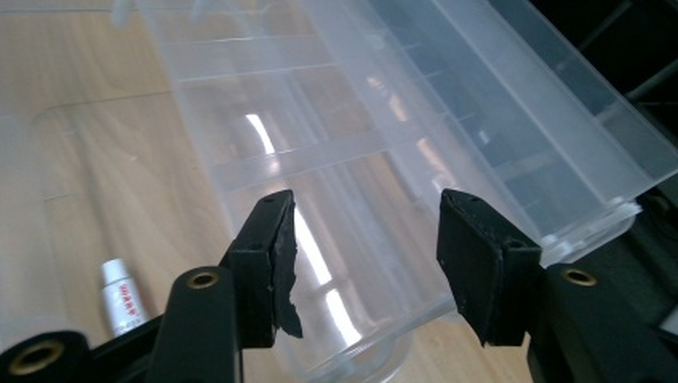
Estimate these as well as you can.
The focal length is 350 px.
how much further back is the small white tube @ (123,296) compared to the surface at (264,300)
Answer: Along the optical axis, the small white tube @ (123,296) is offset behind the surface at (264,300) by 163 millimetres.
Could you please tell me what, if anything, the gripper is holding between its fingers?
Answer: Nothing
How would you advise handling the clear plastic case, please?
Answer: Gently, without forcing its hinge
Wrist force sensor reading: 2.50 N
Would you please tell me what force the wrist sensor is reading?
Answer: The wrist force sensor is reading 2.50 N.
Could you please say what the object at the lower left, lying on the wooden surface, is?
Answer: A small white tube with red lettering
